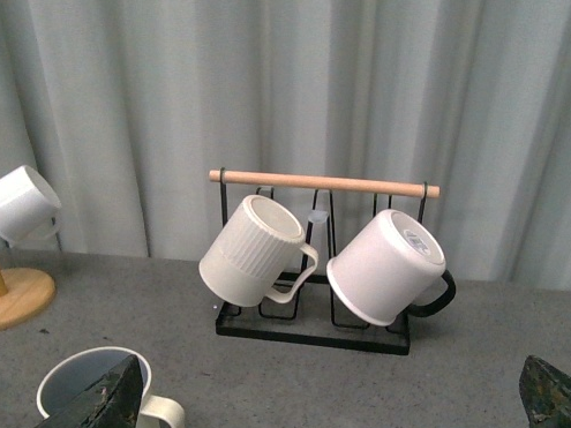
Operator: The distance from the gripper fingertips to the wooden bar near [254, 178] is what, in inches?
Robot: Looks like 16.8 in.
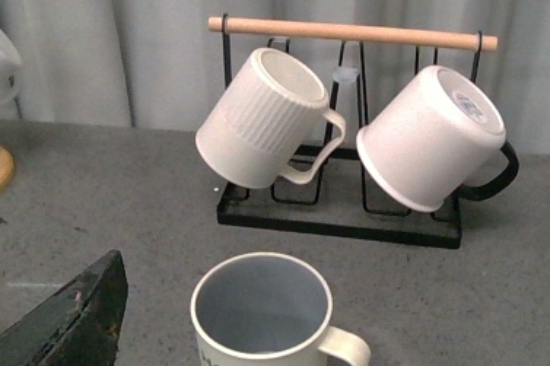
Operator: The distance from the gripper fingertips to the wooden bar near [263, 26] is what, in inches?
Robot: Looks like 16.9 in.
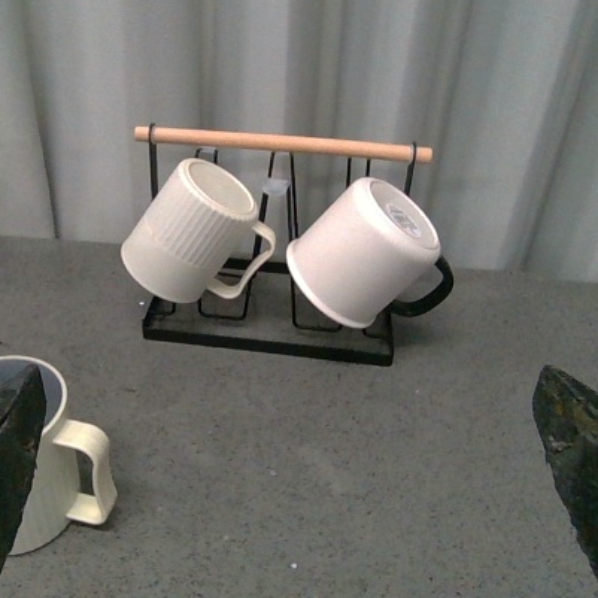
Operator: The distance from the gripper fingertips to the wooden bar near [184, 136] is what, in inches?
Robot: Looks like 16.9 in.
